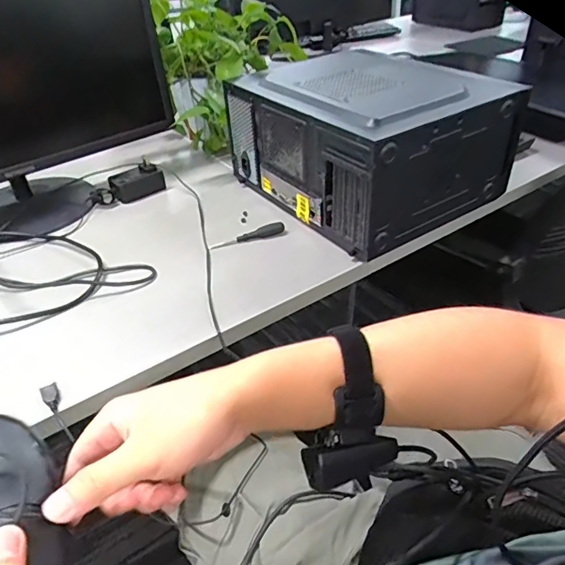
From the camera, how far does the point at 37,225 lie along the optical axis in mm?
779

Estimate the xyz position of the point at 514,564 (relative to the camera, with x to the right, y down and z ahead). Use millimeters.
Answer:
(183, 222, 381)

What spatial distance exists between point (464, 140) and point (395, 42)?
2.824ft

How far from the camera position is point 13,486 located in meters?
0.284

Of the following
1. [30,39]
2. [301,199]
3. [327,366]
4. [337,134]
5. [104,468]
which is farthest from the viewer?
[30,39]

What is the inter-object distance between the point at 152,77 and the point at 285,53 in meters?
0.263

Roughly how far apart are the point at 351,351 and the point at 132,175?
612 mm

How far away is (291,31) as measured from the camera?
932 mm

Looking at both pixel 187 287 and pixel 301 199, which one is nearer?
pixel 187 287

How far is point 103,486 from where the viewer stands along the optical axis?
0.282 m

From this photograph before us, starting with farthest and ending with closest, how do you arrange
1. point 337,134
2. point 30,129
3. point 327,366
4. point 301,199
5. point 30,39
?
point 30,129 → point 30,39 → point 301,199 → point 337,134 → point 327,366

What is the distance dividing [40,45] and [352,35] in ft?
3.680

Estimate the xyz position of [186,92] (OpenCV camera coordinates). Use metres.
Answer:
(-0.175, -0.347, 0.884)

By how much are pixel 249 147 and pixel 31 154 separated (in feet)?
1.470

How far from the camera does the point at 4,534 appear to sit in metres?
0.267

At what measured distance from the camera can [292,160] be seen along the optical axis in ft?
2.225

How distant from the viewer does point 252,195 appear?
832 mm

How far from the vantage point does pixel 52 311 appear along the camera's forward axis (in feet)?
1.945

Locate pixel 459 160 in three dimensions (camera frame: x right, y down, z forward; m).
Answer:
(0.258, -0.178, 0.706)

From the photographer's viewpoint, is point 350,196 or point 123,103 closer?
point 350,196

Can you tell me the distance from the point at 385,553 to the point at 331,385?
0.196 metres

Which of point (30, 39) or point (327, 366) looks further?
point (30, 39)

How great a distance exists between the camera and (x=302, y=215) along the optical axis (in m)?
0.723
